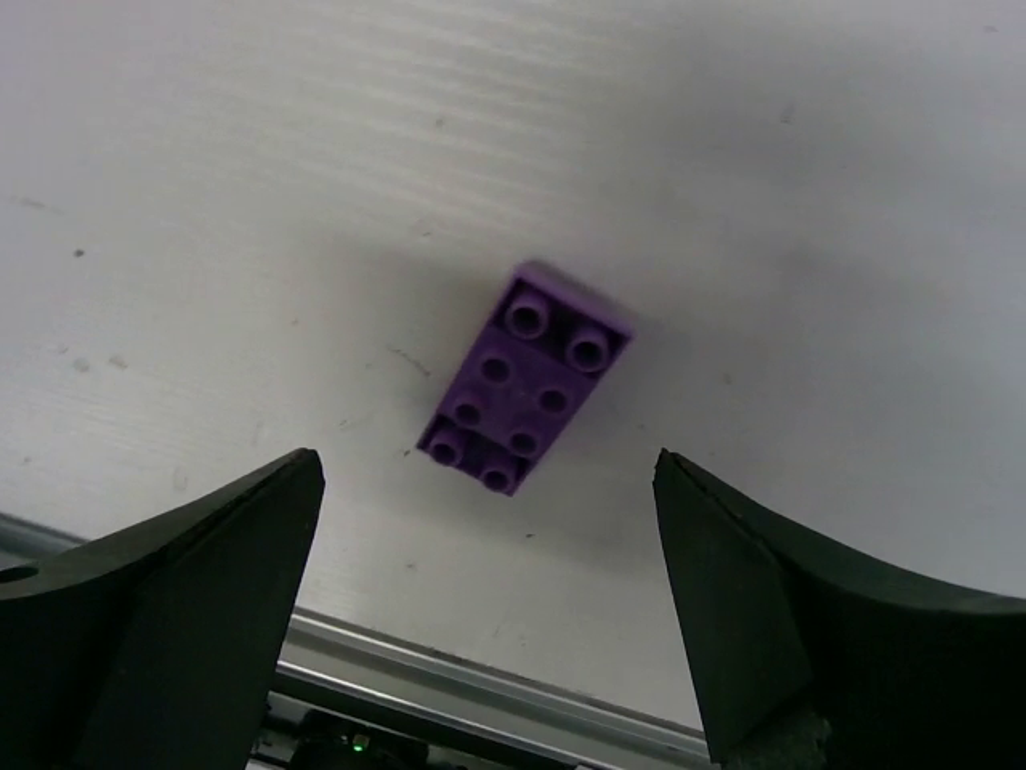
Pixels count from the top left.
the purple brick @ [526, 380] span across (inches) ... 1
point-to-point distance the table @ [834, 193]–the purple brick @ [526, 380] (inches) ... 3
